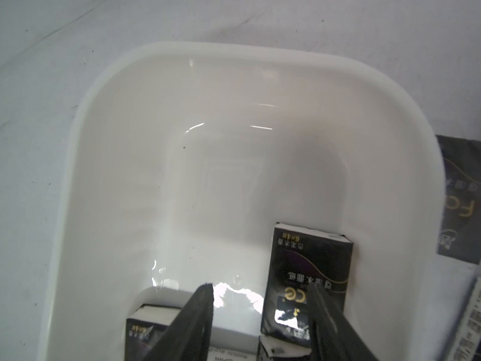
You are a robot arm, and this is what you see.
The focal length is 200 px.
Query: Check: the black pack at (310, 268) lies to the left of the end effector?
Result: no
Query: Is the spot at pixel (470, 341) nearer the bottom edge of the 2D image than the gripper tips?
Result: Yes.
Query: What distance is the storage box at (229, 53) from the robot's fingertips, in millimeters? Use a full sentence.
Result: The gap between the jaw tips and the storage box at (229, 53) is about 102 mm.
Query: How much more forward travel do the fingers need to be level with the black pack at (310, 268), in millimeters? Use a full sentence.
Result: The forward distance from the fingertips along the approach axis to the black pack at (310, 268) is 22 mm.
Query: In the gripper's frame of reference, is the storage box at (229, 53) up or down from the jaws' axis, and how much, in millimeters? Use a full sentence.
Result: The up/down move of the end effector in its own frame that lines it up with the storage box at (229, 53) is 95 mm up.
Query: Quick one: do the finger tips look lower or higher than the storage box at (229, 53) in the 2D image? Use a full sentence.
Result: The finger tips are lower in the 2D image.
